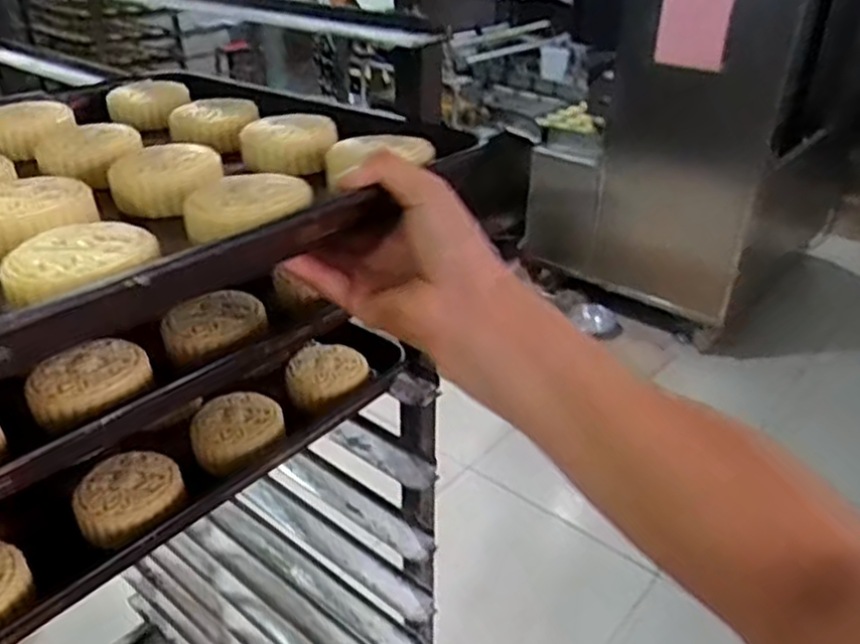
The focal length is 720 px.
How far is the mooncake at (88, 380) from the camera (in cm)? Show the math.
Opposite edges: (29, 409), (144, 350)
Physical span ≈ 7.6 cm
Apparent span = √((144 - 29)² + (409 - 350)²) = 129 px
Depth = focal length × physical span / apparent span = 720 × 7.6 / 129 = 42.4 cm
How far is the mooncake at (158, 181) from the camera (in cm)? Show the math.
Opposite edges: (108, 187), (223, 173)
Physical span ≈ 7.2 cm
Apparent span = √((223 - 108)² + (187 - 173)²) = 116 px
Depth = focal length × physical span / apparent span = 720 × 7.2 / 116 = 44.7 cm
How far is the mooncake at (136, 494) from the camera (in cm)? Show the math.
Opposite edges: (79, 529), (177, 463)
Physical span ≈ 7.8 cm
Apparent span = √((177 - 79)² + (529 - 463)²) = 118 px
Depth = focal length × physical span / apparent span = 720 × 7.8 / 118 = 47.6 cm
